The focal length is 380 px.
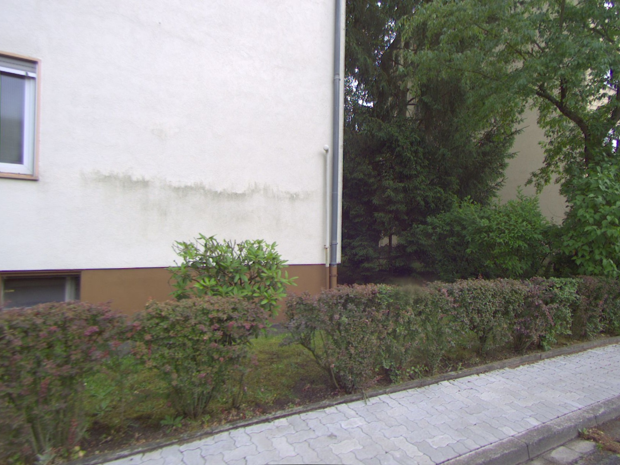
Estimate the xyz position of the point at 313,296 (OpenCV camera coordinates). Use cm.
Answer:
(6, 104, 644)

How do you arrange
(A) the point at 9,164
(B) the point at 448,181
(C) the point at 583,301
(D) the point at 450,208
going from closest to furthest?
1. (A) the point at 9,164
2. (C) the point at 583,301
3. (D) the point at 450,208
4. (B) the point at 448,181

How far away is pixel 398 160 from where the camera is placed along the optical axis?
395 inches

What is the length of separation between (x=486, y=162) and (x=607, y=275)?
827 cm

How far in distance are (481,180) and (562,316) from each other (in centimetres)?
684

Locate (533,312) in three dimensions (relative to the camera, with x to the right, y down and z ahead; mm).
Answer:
(2750, 950, 4708)

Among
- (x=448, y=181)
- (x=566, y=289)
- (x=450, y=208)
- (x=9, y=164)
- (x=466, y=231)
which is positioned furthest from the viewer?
(x=448, y=181)

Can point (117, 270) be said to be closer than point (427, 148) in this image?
Yes

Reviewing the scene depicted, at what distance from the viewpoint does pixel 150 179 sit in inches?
204

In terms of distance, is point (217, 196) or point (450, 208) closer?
point (217, 196)

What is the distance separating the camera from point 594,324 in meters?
5.50

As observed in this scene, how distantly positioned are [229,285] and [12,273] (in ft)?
10.5

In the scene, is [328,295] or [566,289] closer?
[566,289]

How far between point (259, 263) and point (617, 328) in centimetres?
575

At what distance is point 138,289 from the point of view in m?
5.13

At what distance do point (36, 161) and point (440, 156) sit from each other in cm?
903

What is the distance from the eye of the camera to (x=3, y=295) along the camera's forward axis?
203 inches

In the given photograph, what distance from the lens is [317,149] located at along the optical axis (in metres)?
6.54

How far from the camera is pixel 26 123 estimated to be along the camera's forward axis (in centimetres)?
454

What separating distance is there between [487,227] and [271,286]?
4047 mm

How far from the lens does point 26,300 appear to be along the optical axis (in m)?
7.33

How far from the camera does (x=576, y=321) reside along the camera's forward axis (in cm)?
551

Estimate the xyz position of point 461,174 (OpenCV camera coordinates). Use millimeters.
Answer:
(4457, -1646, 11252)
